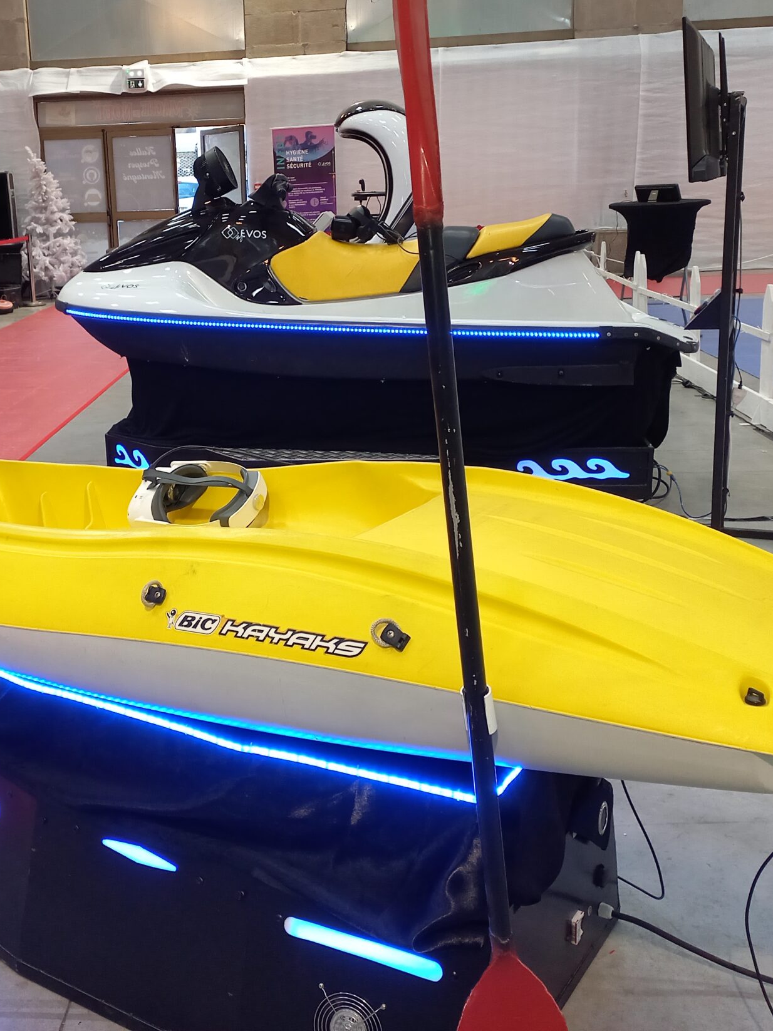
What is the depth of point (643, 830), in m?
2.255
